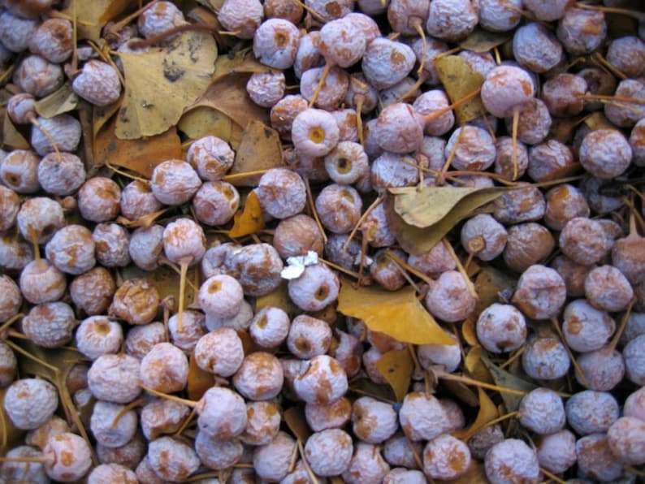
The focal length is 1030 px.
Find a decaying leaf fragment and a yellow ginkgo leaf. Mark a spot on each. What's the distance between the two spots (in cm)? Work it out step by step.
Decaying leaf fragment: at (431, 213), depth ≈ 45.1 cm
Yellow ginkgo leaf: at (391, 313), depth ≈ 45.2 cm
Gap across the image ≈ 4.7 cm
Depth gap = 45.2 − 45.1 = 0.1 cm
Straight-line distance = √(gap across the image² + depth gap²) = √(4.7² + 0.1²) = 4.7 cm
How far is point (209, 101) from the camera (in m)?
0.489
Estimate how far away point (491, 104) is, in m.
0.460
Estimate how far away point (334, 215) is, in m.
0.467
